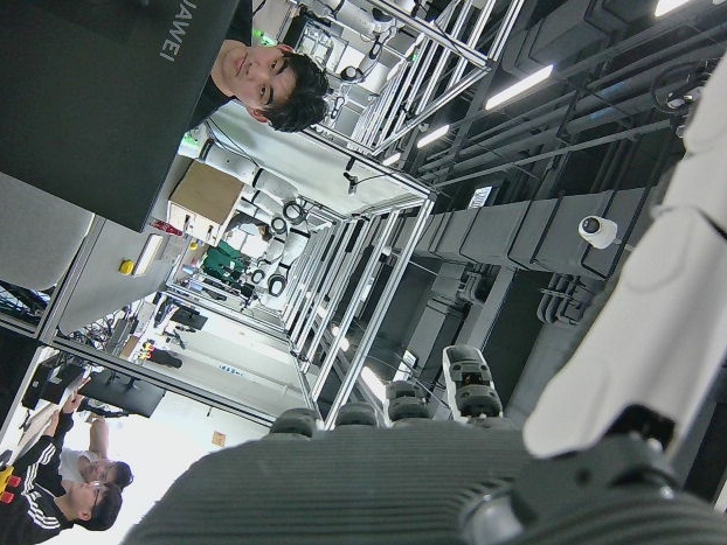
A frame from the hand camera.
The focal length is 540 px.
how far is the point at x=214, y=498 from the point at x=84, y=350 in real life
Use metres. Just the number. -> 2.398
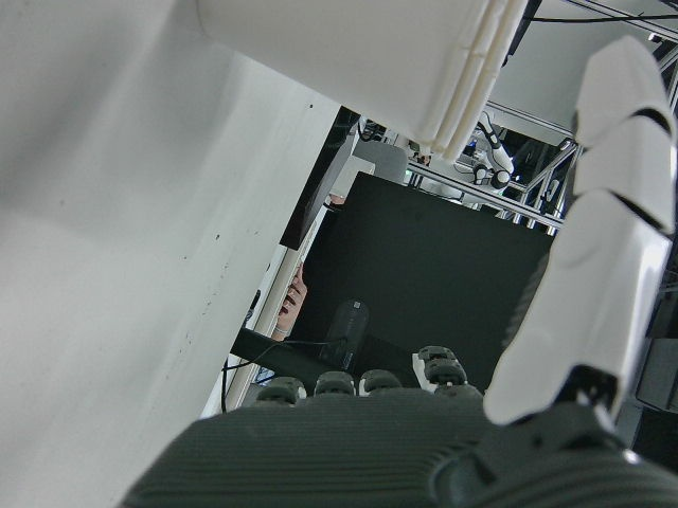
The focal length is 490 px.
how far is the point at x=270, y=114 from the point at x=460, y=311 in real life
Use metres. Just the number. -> 0.401
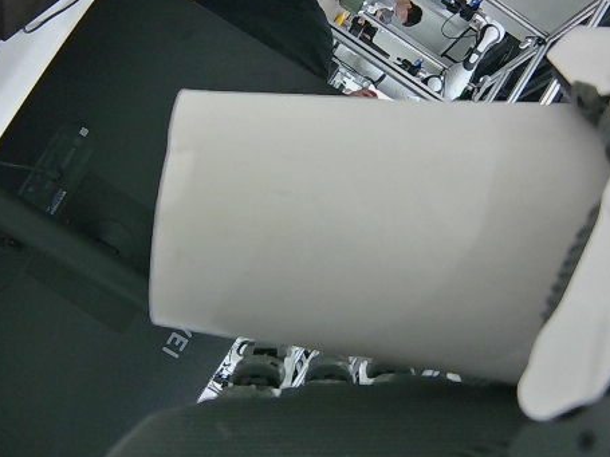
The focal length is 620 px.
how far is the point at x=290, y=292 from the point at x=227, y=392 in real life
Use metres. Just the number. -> 0.026
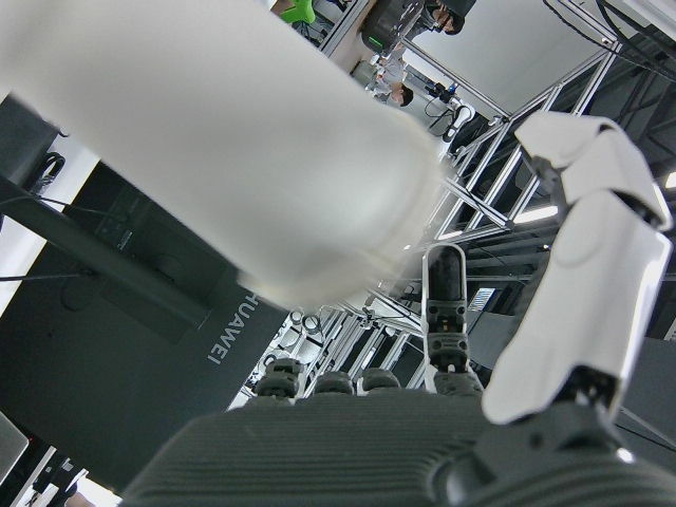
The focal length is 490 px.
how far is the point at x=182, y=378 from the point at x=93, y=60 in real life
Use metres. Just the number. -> 0.541
